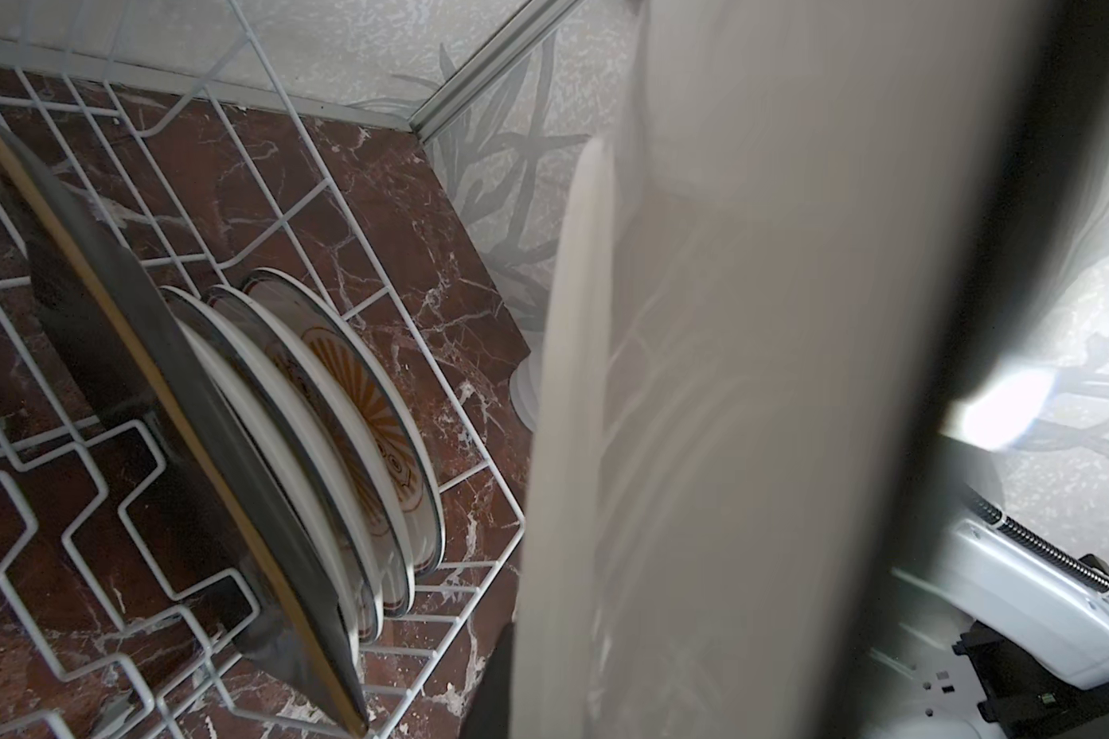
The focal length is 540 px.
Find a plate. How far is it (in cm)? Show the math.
Location: (274, 286)
Opposite edges: (279, 271), (444, 542)
Size in pixels = √((444 − 279)² + (542 − 271)²) = 317 px
Physical size ≈ 16.0 cm
Depth = focal length × physical size / size in pixels = 540 × 16.0 / 317 = 27.3 cm
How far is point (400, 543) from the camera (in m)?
0.251
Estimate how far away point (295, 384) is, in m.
0.229
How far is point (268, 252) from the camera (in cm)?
46.9
